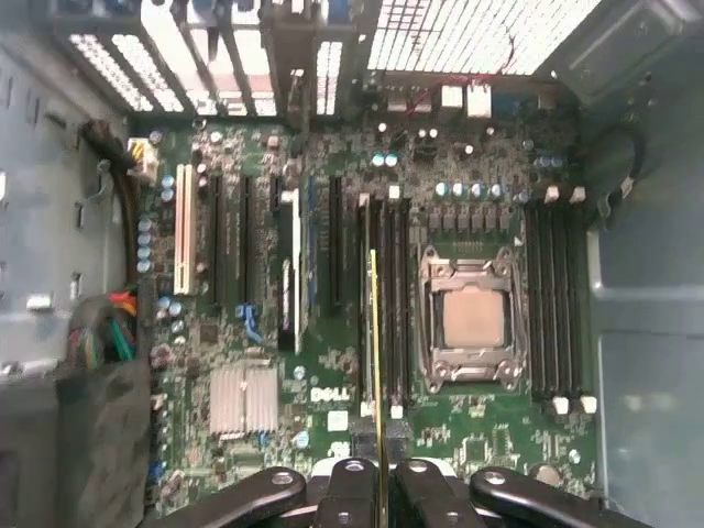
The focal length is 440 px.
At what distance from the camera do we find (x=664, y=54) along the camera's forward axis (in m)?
0.221

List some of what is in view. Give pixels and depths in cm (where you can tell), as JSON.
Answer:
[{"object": "ram", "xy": [376, 363]}, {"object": "CPU socket", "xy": [473, 320], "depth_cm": 30.5}, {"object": "silver heatsink", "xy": [243, 396], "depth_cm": 28.7}]

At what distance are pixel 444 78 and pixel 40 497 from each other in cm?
31.3

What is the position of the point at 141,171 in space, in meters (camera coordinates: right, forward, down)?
(-0.134, 0.278, -0.064)

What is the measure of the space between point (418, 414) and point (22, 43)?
30.1cm

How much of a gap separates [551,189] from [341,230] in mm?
151

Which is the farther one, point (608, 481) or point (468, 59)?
point (608, 481)

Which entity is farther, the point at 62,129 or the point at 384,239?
the point at 384,239

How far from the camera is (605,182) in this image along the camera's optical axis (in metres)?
0.305

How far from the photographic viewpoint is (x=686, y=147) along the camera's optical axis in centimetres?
23.8

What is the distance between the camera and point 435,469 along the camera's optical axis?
113mm

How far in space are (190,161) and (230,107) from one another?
0.154 ft

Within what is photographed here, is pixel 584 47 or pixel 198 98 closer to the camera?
pixel 584 47

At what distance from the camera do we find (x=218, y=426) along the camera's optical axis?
0.284m

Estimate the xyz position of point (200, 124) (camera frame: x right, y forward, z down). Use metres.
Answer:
(-0.106, 0.307, -0.103)

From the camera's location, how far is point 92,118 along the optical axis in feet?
0.825

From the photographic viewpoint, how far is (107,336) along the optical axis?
0.816 feet

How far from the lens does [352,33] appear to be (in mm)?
212
